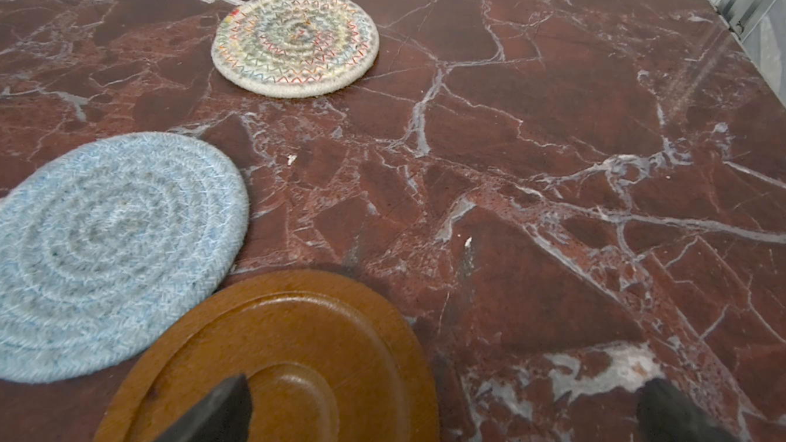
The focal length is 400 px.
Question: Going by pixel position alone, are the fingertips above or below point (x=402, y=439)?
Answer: Above.

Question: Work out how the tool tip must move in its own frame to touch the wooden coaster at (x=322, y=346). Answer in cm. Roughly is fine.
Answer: 4 cm to the left, 4 cm down, 4 cm forward.

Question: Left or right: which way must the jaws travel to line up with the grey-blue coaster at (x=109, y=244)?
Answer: Left.

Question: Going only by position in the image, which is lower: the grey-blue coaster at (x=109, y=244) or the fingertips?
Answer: The fingertips.

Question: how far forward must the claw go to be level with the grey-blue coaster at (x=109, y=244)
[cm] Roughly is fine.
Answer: Roughly 7 cm.

